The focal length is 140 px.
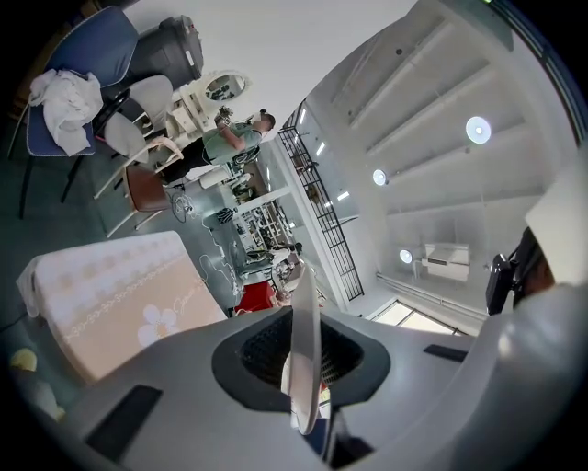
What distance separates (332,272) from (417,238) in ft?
11.458

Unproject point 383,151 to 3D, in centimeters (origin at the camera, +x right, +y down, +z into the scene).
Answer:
(341.7, -330.7, 437.4)

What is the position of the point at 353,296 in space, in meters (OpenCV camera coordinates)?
(2.335, 2.511, 5.151)

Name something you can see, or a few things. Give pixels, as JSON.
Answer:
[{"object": "table", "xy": [110, 295]}, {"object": "plate", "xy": [304, 350]}]

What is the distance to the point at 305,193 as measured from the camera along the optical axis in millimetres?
4844

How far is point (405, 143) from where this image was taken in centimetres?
343.8

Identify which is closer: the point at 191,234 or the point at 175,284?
the point at 175,284

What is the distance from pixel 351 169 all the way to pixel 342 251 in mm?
3586

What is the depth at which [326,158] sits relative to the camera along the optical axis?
21.912 feet

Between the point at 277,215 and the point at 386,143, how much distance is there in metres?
4.917

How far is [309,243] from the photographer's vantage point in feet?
17.677

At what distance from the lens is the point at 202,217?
90.46 inches

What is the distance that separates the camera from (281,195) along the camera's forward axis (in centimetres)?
472.3

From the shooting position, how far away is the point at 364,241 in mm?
5512

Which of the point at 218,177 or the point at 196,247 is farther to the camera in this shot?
the point at 218,177

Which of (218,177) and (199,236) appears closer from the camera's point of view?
(199,236)

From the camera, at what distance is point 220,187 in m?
4.696

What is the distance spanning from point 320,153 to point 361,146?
242.1cm
